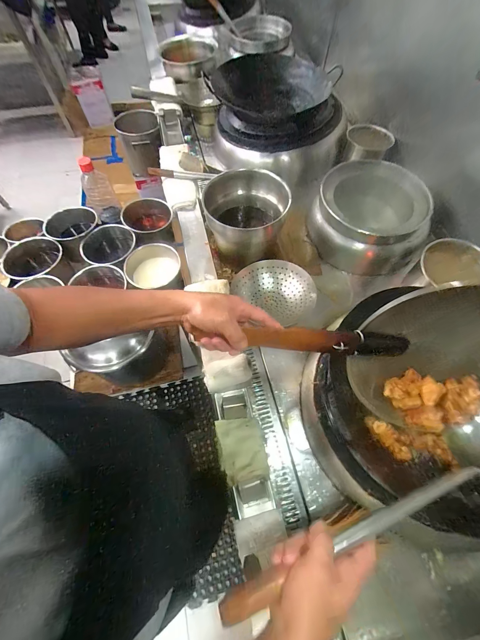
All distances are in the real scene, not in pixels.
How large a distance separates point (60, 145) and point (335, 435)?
2476mm

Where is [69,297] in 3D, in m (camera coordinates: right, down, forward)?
(-0.241, -0.032, 0.383)

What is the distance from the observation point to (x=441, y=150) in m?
0.982

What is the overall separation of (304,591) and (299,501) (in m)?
0.345

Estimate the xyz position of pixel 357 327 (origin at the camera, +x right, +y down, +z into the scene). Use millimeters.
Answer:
(189, 12, 437)

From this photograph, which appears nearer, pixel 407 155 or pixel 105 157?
pixel 407 155

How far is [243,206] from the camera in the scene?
861mm

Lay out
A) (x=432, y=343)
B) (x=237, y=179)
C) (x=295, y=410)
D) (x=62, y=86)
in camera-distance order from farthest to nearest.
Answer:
(x=62, y=86) → (x=237, y=179) → (x=295, y=410) → (x=432, y=343)

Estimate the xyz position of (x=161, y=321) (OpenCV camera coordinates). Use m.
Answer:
(-0.119, 0.002, 0.411)

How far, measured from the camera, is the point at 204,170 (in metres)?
0.982

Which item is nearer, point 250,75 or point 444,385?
point 444,385

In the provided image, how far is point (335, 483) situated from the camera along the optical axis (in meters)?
0.611

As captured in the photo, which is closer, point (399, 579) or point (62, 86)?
point (399, 579)

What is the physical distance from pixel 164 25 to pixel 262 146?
1.626 m

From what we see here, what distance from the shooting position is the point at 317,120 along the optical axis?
3.249 feet

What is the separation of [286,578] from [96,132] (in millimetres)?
2788

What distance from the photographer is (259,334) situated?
43.5 centimetres

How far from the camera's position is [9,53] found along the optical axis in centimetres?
155.6

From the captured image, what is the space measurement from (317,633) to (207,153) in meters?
1.369

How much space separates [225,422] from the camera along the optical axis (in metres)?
0.598

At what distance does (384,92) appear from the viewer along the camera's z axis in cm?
107.9

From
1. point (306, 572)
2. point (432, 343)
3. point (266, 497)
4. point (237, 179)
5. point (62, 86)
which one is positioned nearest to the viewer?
point (306, 572)

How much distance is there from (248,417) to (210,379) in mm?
120
